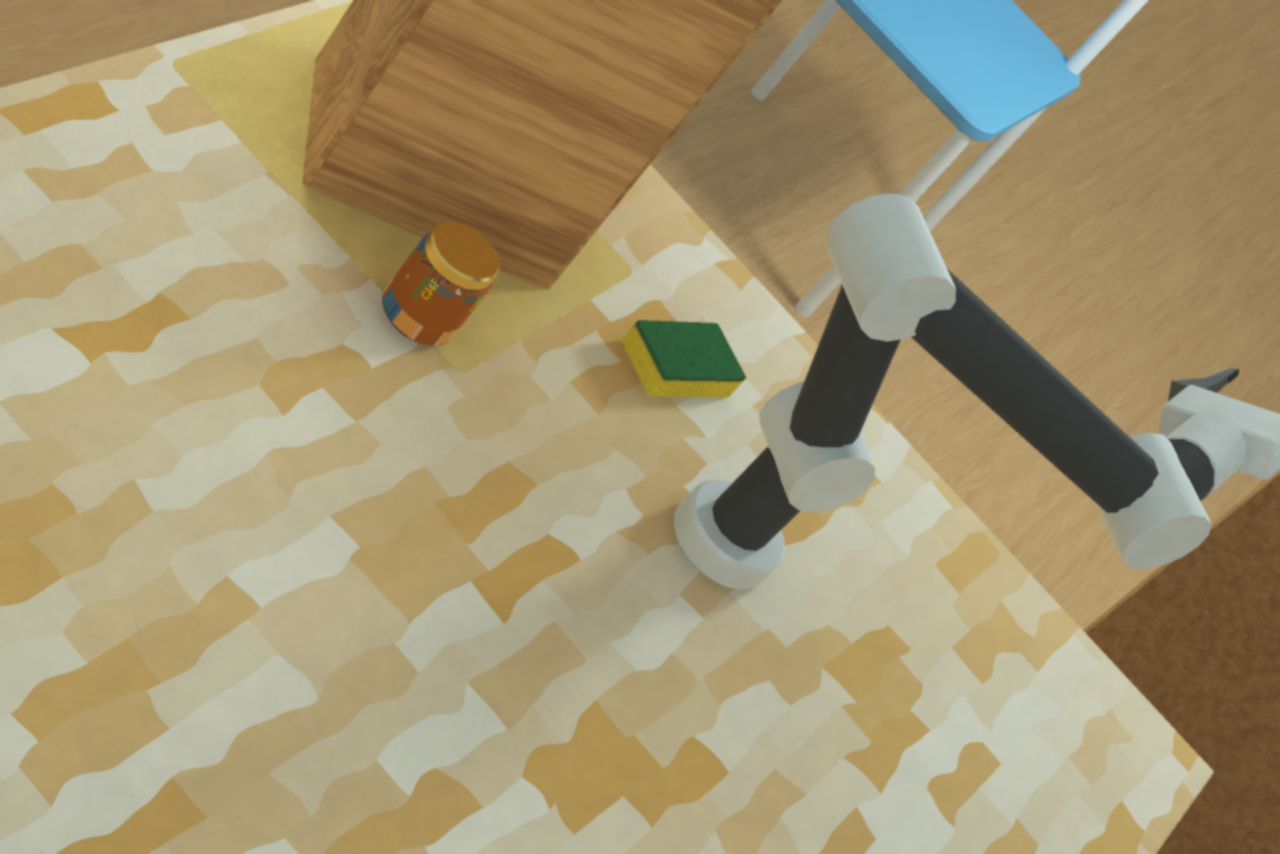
### What's the distance from my viewpoint to the sponge near (683, 359)? Roughly is fine.
approximately 7 ft

### What's the 3D distance the surface at (325, 91) to the jar near (441, 283)? Roughly is fine.
approximately 1 ft

### Estimate depth: the jar near (441, 283). Roughly is fine.
approximately 6 ft

### Find the real distance, not the image one, between the surface at (542, 249) and the surface at (761, 841). Roughly is fine.
approximately 2 ft

### Depth to the surface at (364, 115), please. Roughly is fine.
approximately 7 ft

### Depth reading at the surface at (542, 249)? Roughly is fine.
approximately 7 ft

### How far into the scene is the surface at (325, 91), counting from the camera? Roughly is fine.
approximately 7 ft

